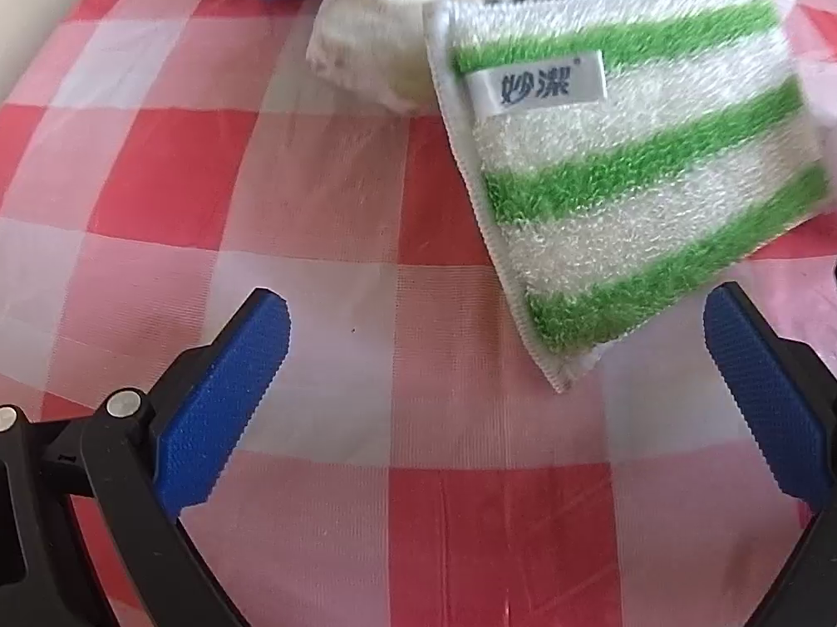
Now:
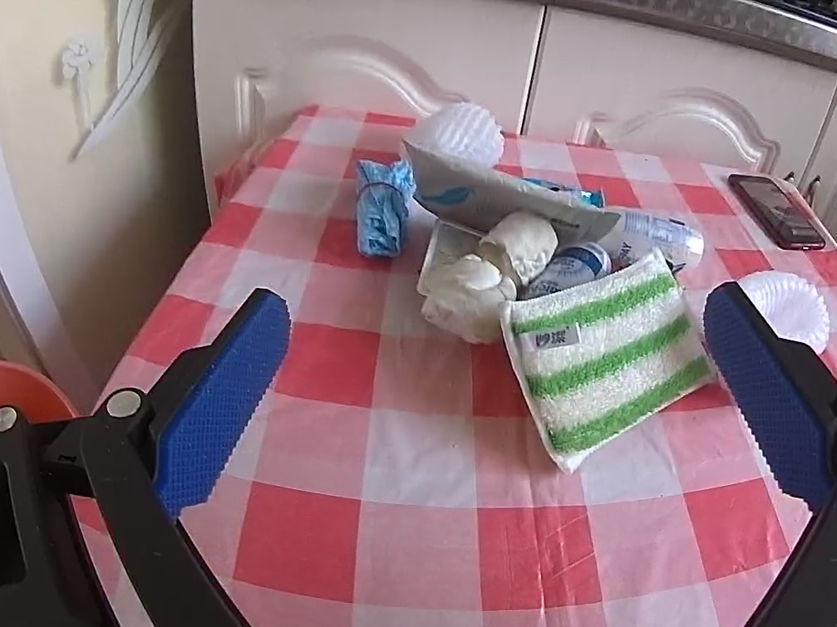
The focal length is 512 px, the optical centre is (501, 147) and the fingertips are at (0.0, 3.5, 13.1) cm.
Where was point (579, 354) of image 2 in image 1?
[604, 129]
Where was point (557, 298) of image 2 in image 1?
[559, 8]
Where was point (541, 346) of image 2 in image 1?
[515, 103]
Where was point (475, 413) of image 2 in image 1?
[401, 257]
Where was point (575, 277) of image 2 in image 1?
out of view
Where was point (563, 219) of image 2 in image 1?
out of view
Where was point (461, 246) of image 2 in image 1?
out of view
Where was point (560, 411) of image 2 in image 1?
[554, 258]
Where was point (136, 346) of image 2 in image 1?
out of view
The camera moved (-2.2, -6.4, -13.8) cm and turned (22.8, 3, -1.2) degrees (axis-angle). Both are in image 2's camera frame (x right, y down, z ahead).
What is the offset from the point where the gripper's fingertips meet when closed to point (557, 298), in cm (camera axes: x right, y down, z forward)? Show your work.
In image 1: (559, 8)
Lens distortion: too large to triangulate
Depth ≈ 26.5 cm
Right of the camera ≈ 3.0 cm
Down from the camera ≈ 8.1 cm
From the fingertips = (right, down, depth) - fingertips = (3.0, 8.1, 26.5) - (0.0, 3.5, 13.1) = (3.0, 4.6, 13.4) cm
Would closing now pinch that exact spot? no
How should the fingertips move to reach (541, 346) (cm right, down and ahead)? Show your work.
In image 1: (515, 103)
Lens distortion: small
Corrected for the turn = (515, 103) rotated by (-22.8, -3, 1.2) degrees = (487, 312)
Shift in x = 487 - 541 = -54 px
Pixels from centre = 487 - 501 = -14 px
Depth = (focal length × move right - pixels from centre × move ahead) / shift = (512 × (-2.2) - (-14) × (-13.8)) / (-54) = (-1126.4 - 193.2) / (-54) = -1319.6 / (-54) = 24.4 cm
Right of the camera ≈ 2.0 cm
Down from the camera ≈ 10.0 cm
From the fingertips = (right, down, depth) - fingertips = (2.0, 10.0, 24.4) - (0.0, 3.5, 13.1) = (2.0, 6.5, 11.3) cm
Would closing now pinch that exact spot? no
